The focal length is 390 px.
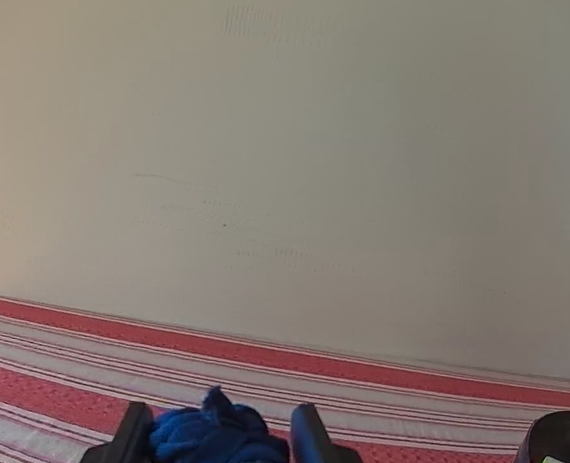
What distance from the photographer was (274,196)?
1.658ft

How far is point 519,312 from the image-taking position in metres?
0.554

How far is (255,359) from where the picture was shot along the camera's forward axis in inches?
19.52

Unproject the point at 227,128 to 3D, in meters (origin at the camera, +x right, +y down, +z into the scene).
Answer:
(-0.069, -0.134, 0.489)

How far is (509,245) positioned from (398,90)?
277 mm

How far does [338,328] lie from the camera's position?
0.538 metres

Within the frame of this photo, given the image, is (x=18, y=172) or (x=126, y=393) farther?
(x=18, y=172)

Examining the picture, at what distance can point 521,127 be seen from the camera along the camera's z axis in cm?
51.0

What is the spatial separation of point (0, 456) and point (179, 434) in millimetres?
249

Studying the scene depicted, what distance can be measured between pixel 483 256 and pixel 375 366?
0.234 m

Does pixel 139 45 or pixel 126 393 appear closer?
pixel 126 393

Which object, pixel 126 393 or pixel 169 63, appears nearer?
pixel 126 393

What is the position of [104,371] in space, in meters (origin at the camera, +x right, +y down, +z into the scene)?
(-0.198, 0.151, 0.379)

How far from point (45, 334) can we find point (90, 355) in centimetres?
8.7

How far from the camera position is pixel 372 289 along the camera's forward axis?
20.93 inches

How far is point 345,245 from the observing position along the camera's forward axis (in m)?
0.520

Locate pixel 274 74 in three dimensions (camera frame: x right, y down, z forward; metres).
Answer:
(-0.007, -0.205, 0.482)

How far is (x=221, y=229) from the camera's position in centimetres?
50.7

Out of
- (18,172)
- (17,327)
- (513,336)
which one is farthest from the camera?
(513,336)

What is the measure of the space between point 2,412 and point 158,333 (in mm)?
266

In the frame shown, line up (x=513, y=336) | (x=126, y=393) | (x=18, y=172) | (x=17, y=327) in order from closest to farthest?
(x=126, y=393)
(x=17, y=327)
(x=18, y=172)
(x=513, y=336)

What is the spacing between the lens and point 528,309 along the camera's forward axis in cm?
55.5

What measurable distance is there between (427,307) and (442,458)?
0.238 metres
